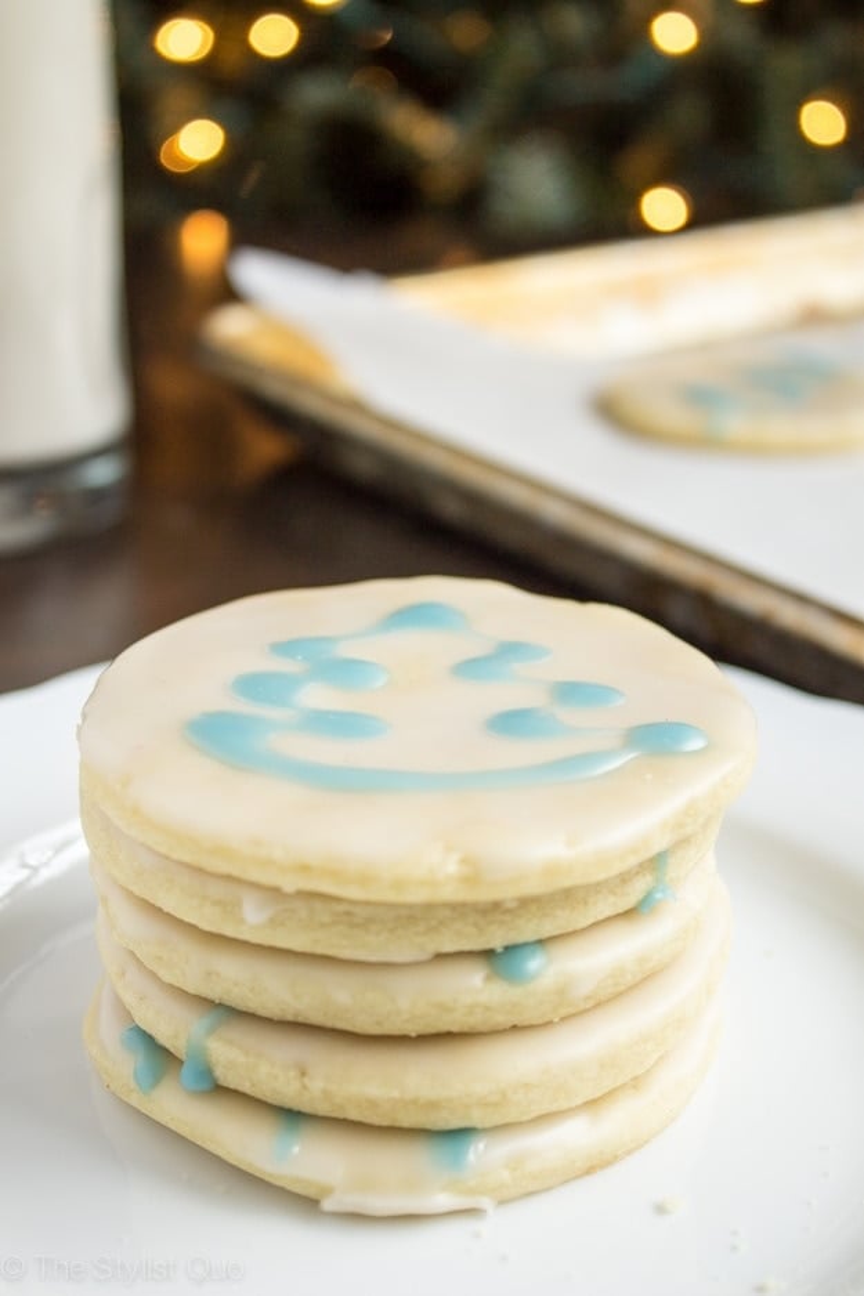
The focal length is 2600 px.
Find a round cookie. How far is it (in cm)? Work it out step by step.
Pixel: (412, 742)
Endpoints: (80, 742), (749, 742)
Size in the image = 749 - 80 = 669 px
Actual size ≈ 7.5 cm
Depth = focal length * actual size / size in the image = 2600 * 7.5 / 669 = 29.1 cm
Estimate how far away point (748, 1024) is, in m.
0.313
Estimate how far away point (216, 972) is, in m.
0.283
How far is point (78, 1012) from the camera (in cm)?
31.4
